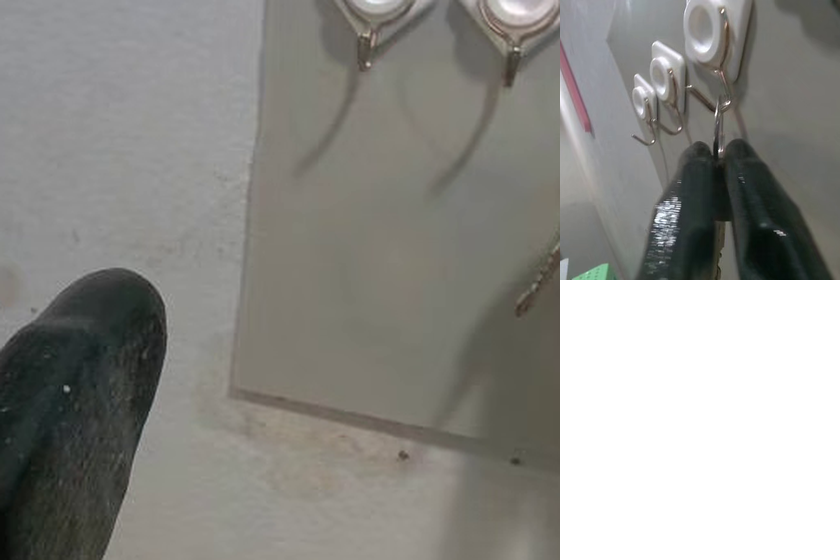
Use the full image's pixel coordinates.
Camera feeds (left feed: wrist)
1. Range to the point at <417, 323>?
323 mm.
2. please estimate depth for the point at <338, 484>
360 mm.
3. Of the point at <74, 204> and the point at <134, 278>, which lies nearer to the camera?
The point at <134, 278>.
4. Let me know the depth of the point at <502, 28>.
276 mm.
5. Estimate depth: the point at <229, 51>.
323 mm.
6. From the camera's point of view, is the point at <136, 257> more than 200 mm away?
Yes.
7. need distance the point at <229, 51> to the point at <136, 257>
121 mm.
